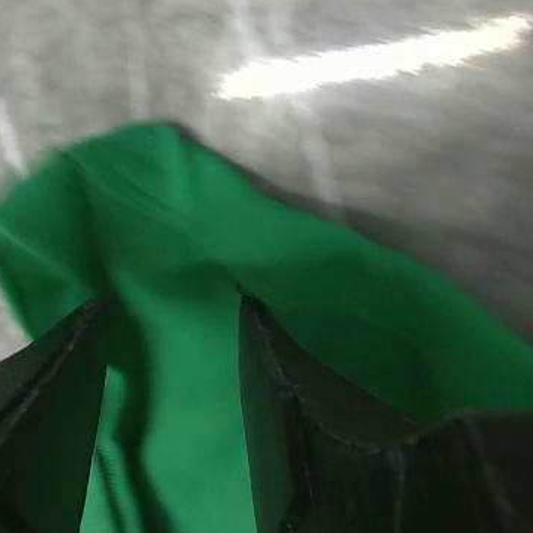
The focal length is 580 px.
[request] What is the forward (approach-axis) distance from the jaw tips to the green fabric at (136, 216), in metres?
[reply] 0.026m.
